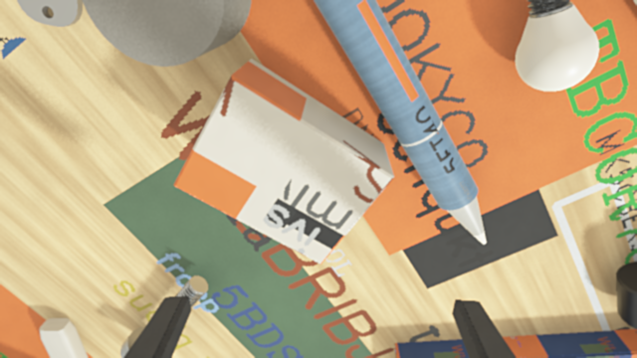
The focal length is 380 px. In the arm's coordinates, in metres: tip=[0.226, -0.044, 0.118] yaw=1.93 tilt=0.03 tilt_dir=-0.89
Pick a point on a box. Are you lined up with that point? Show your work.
Box: at (285, 163)
Where the gripper would land: (324, 230)
Offset right in the picture ≈ -0.012 m
Offset up in the picture ≈ 0.047 m
Picture right, in the arm's axes = (cos(yaw), sin(yaw)) = (cos(1.93), sin(1.93)) = (-0.352, 0.936)
Picture up, in the arm's axes = (-sin(yaw), cos(yaw)) = (-0.936, -0.352)
Move = offset right × picture right + offset up × picture up = -0.012 × (-0.352, 0.936) + 0.047 × (-0.936, -0.352) = (-0.040, -0.028) m
Goal = tip + move = (0.226, -0.044) + (-0.040, -0.028) = (0.186, -0.072) m
Length of the move = √((-0.040)² + (-0.028)²) = 0.049 m
Lined up (within 0.02 m)? 0.049 ≥ 0.02, so no
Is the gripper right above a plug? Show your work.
Plug: at (62, 339)
Where the gripper would land: (324, 230)
Offset right in the picture ≈ -0.137 m
Offset up in the picture ≈ -0.067 m
Picture right, in the arm's axes = (cos(yaw), sin(yaw)) = (cos(1.93), sin(1.93)) = (-0.352, 0.936)
Picture up, in the arm's axes = (-sin(yaw), cos(yaw)) = (-0.936, -0.352)
Move = offset right × picture right + offset up × picture up = -0.137 × (-0.352, 0.936) + (-0.067) × (-0.936, -0.352) = (0.111, -0.105) m
Goal = tip + move = (0.226, -0.044) + (0.111, -0.105) = (0.337, -0.149) m
Length of the move = √(0.111² + (-0.105)²) = 0.153 m
Lined up (within 0.02 m)? 0.153 ≥ 0.02, so no
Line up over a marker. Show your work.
Marker: at (405, 105)
Where the gripper would land: (324, 230)
Offset right in the picture ≈ 0.027 m
Offset up in the picture ≈ 0.064 m
Picture right, in the arm's axes = (cos(yaw), sin(yaw)) = (cos(1.93), sin(1.93)) = (-0.352, 0.936)
Picture up, in the arm's axes = (-sin(yaw), cos(yaw)) = (-0.936, -0.352)
Move = offset right × picture right + offset up × picture up = 0.027 × (-0.352, 0.936) + 0.064 × (-0.936, -0.352) = (-0.069, 0.003) m
Goal = tip + move = (0.226, -0.044) + (-0.069, 0.003) = (0.157, -0.041) m
Length of the move = √((-0.069)² + 0.003²) = 0.069 m
Lined up to begin with (within 0.02 m)? 0.069 ≥ 0.02, so no
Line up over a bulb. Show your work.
Bulb: at (555, 46)
Where the gripper would land: (324, 230)
Offset right in the picture ≈ 0.069 m
Offset up in the picture ≈ 0.084 m
Picture right, in the arm's axes = (cos(yaw), sin(yaw)) = (cos(1.93), sin(1.93)) = (-0.352, 0.936)
Picture up, in the arm's axes = (-sin(yaw), cos(yaw)) = (-0.936, -0.352)
Move = offset right × picture right + offset up × picture up = 0.069 × (-0.352, 0.936) + 0.084 × (-0.936, -0.352) = (-0.103, 0.035) m
Goal = tip + move = (0.226, -0.044) + (-0.103, 0.035) = (0.123, -0.009) m
Length of the move = √((-0.103)² + 0.035²) = 0.109 m
Lined up to begin with (within 0.02 m)? 0.109 ≥ 0.02, so no
